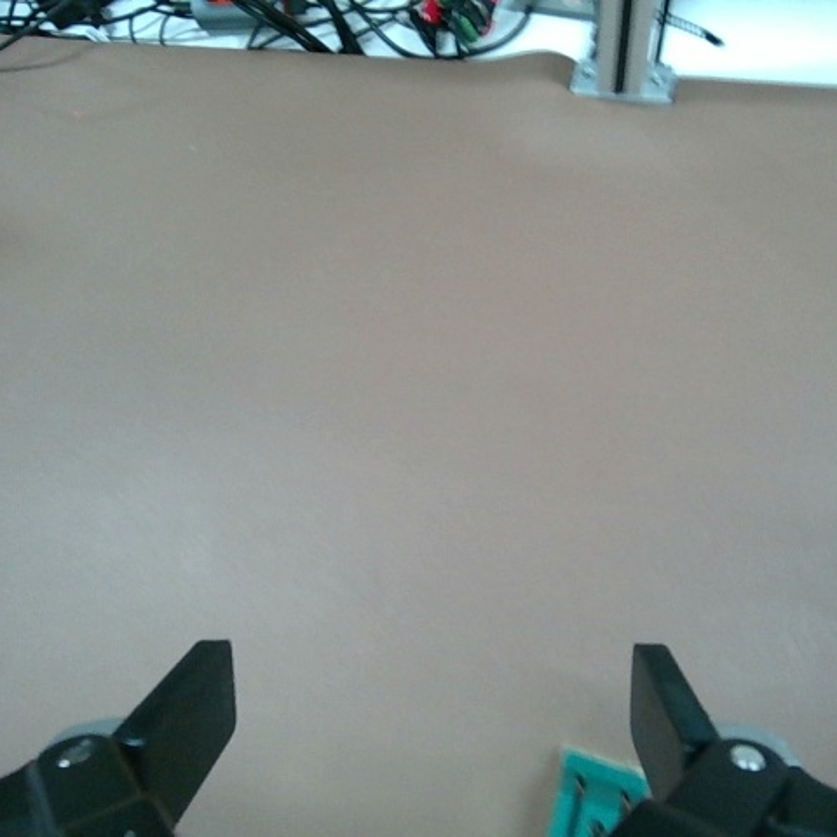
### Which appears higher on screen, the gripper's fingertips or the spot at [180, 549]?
The spot at [180, 549]

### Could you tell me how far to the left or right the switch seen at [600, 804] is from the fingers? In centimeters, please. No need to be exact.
Right: 7 centimetres

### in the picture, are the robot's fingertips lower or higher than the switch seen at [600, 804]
Higher

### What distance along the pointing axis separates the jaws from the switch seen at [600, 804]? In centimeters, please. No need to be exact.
13 centimetres

